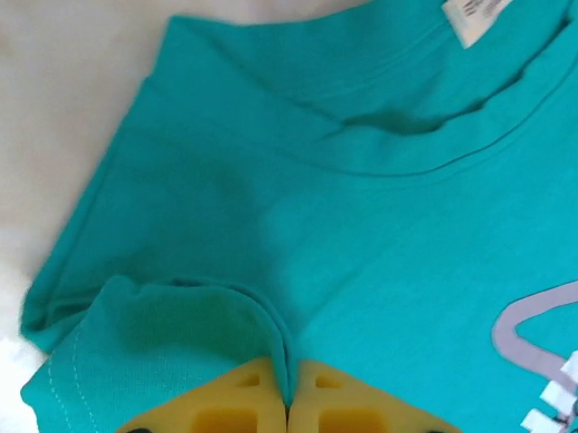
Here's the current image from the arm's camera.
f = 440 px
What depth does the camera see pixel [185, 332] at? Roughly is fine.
12 centimeters
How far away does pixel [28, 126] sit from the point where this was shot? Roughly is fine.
10 centimeters
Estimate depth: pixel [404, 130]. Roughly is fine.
14 centimeters
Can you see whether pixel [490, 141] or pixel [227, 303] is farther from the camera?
pixel [490, 141]
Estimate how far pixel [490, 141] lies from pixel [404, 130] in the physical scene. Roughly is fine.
4 centimeters
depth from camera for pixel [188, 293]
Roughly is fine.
12 centimeters
